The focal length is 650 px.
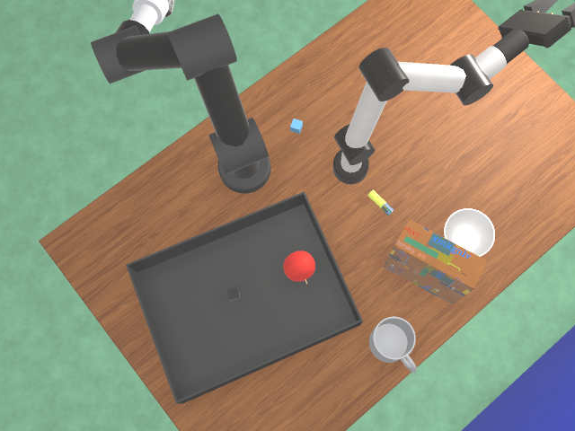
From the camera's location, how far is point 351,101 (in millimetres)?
1526

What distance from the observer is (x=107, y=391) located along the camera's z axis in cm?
212.4

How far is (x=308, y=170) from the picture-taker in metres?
1.482

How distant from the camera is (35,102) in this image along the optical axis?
241.8 centimetres

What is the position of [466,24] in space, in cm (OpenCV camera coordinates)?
(43.8, -46.7, 157.4)

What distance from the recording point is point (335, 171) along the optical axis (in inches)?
57.01

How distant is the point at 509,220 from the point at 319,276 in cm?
44.5

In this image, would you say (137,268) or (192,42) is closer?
(192,42)

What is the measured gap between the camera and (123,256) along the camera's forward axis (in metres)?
1.441

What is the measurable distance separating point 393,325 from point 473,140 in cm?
47.1

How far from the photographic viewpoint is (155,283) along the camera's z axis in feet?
4.656

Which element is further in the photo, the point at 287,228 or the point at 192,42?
the point at 287,228

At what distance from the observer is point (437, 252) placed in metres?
1.217

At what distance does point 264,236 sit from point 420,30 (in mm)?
638

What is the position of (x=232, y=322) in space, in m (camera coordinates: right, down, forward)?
(-0.117, 0.228, 1.389)

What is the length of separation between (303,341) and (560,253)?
1229mm

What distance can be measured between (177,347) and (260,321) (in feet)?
0.589

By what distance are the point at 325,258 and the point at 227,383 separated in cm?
33.5

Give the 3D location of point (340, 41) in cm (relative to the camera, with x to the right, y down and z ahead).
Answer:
(12.9, -42.0, 157.1)

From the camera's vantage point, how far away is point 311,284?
4.614 feet
